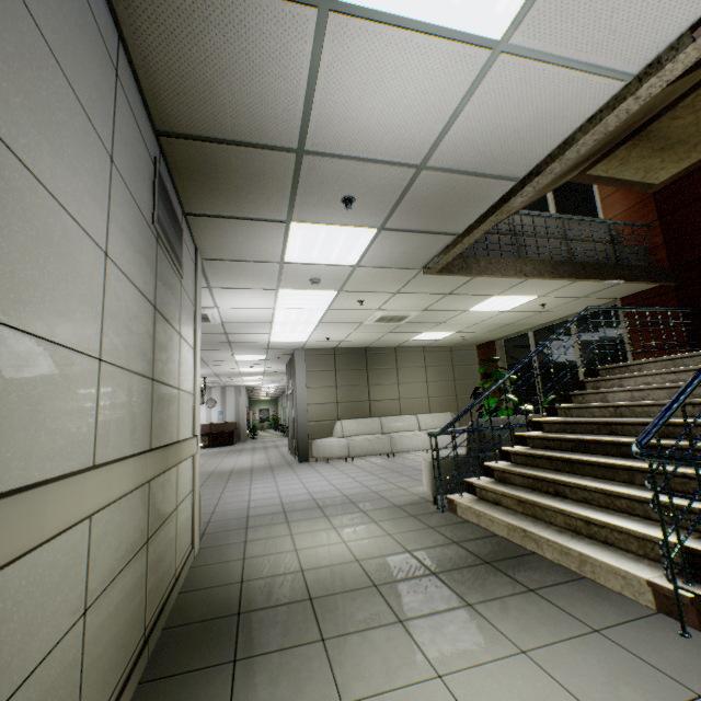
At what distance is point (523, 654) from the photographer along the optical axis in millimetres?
1864

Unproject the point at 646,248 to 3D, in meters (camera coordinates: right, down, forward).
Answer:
(5.75, -1.99, 6.80)

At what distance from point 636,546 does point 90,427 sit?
3511mm

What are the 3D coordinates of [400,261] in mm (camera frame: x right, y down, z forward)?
(676, -1211, 4754)

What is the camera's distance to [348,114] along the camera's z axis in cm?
235

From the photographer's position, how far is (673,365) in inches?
170

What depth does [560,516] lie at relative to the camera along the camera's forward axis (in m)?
3.19

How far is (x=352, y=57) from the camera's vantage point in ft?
6.48

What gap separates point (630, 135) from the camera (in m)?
5.16

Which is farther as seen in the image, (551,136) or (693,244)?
(693,244)

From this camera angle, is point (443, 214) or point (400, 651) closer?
point (400, 651)

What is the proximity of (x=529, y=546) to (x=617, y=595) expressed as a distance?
0.84m

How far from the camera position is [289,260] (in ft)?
14.8

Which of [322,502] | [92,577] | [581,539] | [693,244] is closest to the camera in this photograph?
[92,577]

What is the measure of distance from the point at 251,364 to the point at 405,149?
36.8ft

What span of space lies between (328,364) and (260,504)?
5.58 meters

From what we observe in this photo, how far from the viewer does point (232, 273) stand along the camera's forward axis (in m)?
4.79

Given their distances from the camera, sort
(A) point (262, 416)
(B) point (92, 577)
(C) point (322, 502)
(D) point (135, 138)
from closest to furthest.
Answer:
(B) point (92, 577) < (D) point (135, 138) < (C) point (322, 502) < (A) point (262, 416)

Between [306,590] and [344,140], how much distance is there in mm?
3401

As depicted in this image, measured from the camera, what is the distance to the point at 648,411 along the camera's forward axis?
12.5ft

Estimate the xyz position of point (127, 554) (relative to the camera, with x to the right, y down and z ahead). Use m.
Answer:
(-1.14, 1.04, 1.79)

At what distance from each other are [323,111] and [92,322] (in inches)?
75.6

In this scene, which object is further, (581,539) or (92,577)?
(581,539)
